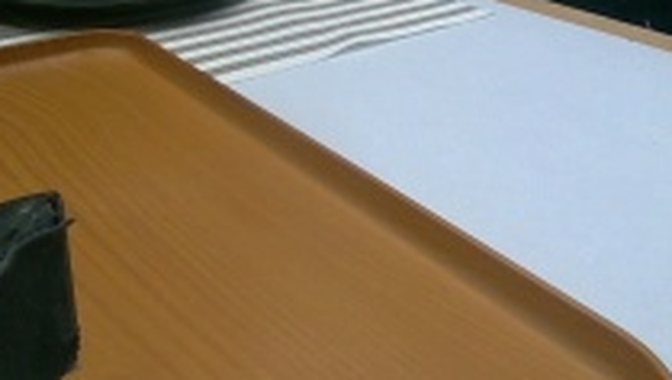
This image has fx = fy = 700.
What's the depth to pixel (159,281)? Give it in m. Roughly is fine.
It's roughly 0.24 meters from the lens.
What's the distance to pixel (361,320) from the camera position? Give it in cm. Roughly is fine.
22 centimeters.
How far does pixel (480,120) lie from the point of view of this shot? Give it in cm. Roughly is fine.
Depth: 36 centimeters.
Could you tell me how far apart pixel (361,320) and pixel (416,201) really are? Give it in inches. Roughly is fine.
~3 inches
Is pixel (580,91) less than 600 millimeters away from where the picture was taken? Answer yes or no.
Yes
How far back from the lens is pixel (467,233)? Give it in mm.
273 millimeters or so.
